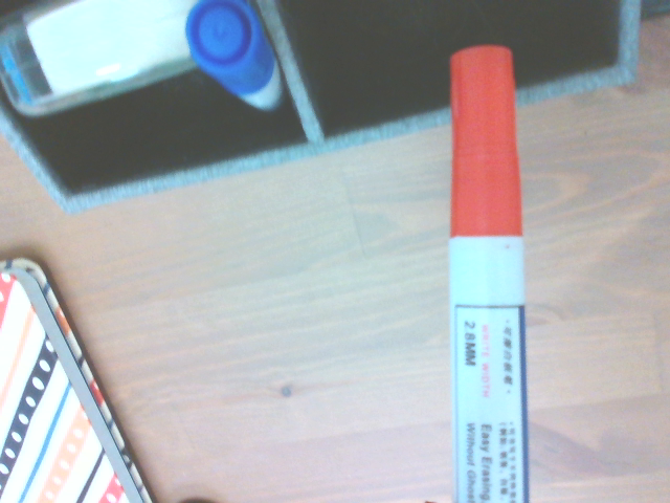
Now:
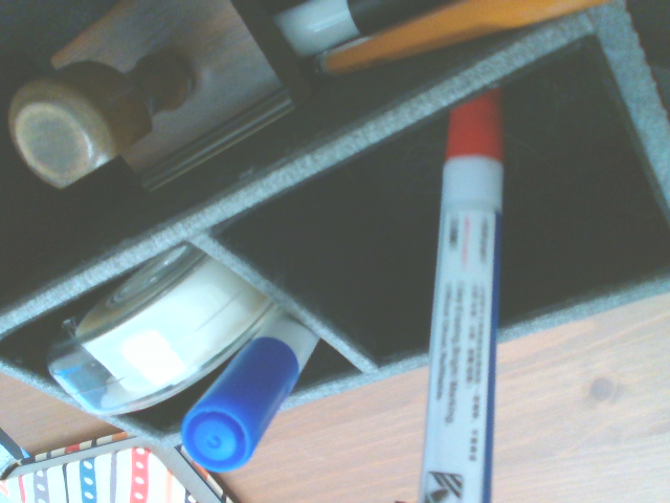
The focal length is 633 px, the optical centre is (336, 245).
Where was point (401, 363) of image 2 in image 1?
[349, 134]
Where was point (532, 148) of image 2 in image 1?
[480, 14]
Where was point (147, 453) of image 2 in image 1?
[12, 280]
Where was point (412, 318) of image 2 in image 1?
[359, 114]
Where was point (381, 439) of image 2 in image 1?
[265, 307]
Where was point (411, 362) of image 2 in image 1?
[359, 134]
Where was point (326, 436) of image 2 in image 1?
[209, 297]
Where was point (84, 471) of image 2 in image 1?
out of view
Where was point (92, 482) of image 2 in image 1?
out of view
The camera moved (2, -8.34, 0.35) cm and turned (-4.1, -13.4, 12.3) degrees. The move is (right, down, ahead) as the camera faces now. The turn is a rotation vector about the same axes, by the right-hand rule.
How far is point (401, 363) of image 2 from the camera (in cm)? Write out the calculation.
Same point in image 1: (349, 134)
Lens distortion: small
Corrected for the turn = (349, 134) rotated by (4.1, 13.4, -12.3) degrees = (470, 66)
Parallax in y = 66 − 363 = -297 px
Pixels from centre = 66 − 245 = -179 px
Depth = (focal length × move down − pixels from centre × move ahead) / parallax = (633 × (-8.34) − (-179) × 0.35) / (-297) = (-5279.22 − (-62.65)) / (-297) = -5216.57 / (-297) = 17.6 cm
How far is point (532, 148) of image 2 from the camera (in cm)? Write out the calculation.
Same point in image 1: (480, 14)
Lens distortion: small
Corrected for the turn = (480, 14) rotated by (4.1, 13.4, -12.3) degrees = (588, -105)
Parallax in y = -105 − 148 = -253 px
Pixels from centre = -105 − 245 = -350 px
Depth = (focal length × move down − pixels from centre × move ahead) / parallax = (633 × (-8.34) − (-350) × 0.35) / (-253) = (-5279.22 − (-122.5)) / (-253) = -5156.72 / (-253) = 20.4 cm
